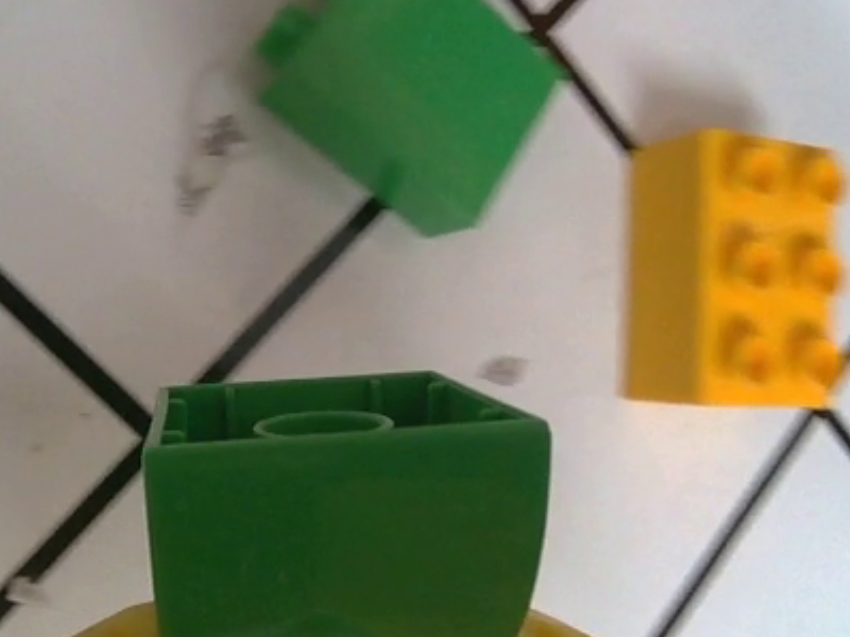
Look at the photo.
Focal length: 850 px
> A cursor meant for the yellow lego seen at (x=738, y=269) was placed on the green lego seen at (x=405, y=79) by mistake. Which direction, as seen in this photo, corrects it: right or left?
right
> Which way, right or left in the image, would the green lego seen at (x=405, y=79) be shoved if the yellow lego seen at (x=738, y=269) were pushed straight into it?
left
